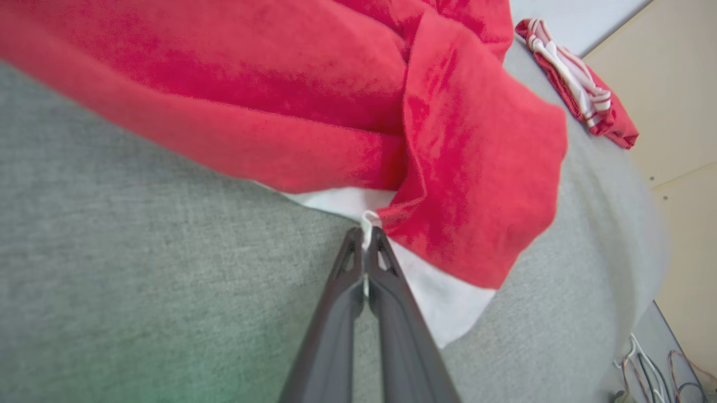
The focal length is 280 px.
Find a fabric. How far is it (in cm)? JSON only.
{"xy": [594, 104], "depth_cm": 30.2}
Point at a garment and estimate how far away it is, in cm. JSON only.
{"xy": [349, 102], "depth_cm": 8.7}
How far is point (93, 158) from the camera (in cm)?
7.6
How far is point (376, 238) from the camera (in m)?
0.091
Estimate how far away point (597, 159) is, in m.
0.293
